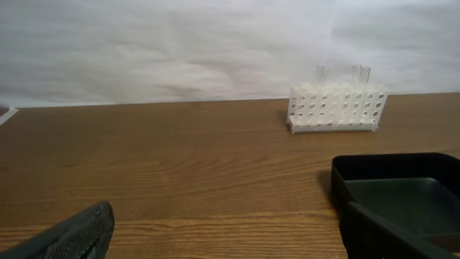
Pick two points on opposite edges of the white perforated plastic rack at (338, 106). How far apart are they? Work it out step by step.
True size ≈ 18.1 cm
Opposite edges: (290, 100), (386, 97)
Size in pixels = √((386 − 290)² + (100 − 97)²) = 96 px
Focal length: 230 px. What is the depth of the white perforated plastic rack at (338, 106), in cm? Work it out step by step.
Depth = focal length × true size ÷ size in pixels = 230 × 18.1 ÷ 96 = 43.4 cm
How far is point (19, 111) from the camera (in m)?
0.608
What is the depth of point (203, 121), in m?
0.539
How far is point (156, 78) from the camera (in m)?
0.602
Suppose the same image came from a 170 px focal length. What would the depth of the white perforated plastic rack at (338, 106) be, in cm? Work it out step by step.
Depth = focal length × true size ÷ size in pixels = 170 × 18.1 ÷ 96 = 32.1 cm
